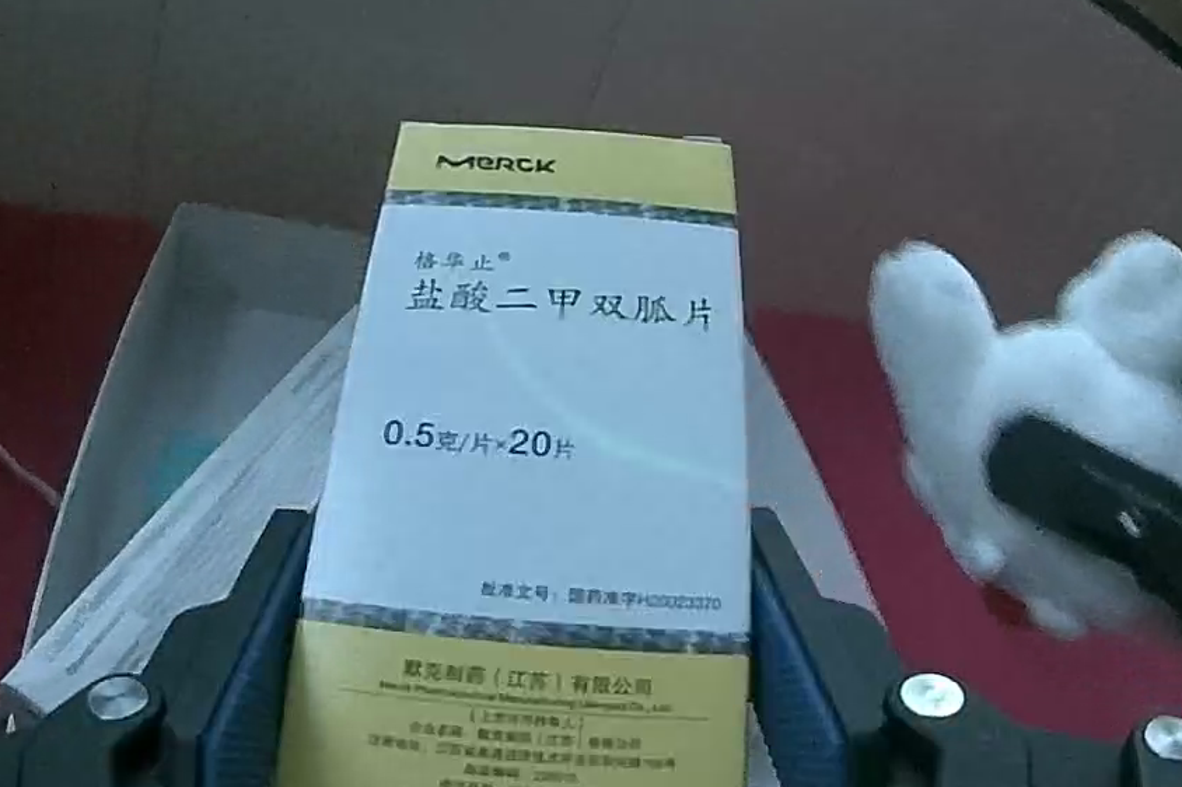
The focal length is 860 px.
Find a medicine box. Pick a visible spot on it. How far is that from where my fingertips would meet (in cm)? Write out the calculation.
Where the fingertips would meet: pixel (522, 528), depth ≈ 13.1 cm
Medicine box: pixel (531, 481), depth ≈ 10.7 cm
Ahead = object depth - fingertip depth = 10.7 - 13.1 = -2.4 cm
Right of the fingertips ≈ 0.1 cm
Down from the fingertips ≈ -1.2 cm
Straight-line distance = √(ahead² + right² + down²) = √((-2.4)² + 0.1² + (-1.2)²) = 2.7 cm
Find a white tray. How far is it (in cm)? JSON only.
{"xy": [123, 373], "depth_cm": 25.8}
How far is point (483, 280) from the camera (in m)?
0.122
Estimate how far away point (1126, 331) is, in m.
0.152
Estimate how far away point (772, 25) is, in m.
0.393
